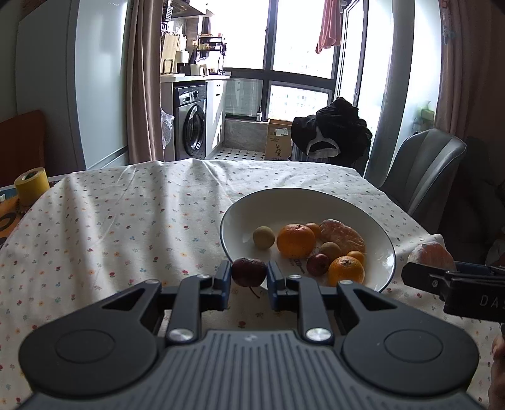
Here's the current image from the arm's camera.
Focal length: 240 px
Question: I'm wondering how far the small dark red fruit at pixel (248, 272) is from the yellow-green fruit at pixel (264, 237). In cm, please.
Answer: approx. 13.9 centimetres

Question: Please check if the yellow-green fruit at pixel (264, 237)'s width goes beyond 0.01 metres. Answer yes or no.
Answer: yes

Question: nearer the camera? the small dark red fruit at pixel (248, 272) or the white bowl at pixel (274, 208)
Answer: the small dark red fruit

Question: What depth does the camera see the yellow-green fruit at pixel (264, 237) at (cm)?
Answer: approx. 26.8 centimetres

